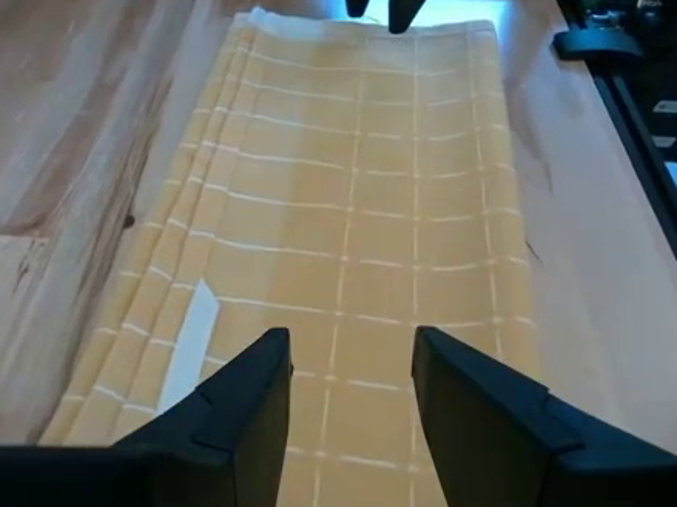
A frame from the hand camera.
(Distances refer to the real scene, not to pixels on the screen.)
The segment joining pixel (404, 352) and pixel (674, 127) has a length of 437 millimeters.
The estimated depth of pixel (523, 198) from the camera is 282 millimeters.
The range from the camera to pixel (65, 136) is 281 millimeters.
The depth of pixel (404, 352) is 221 millimeters.
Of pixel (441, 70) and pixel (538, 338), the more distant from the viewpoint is pixel (441, 70).
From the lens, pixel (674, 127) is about 506 millimeters away.
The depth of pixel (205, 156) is 280 millimeters.
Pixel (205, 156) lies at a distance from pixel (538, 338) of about 196 millimeters.
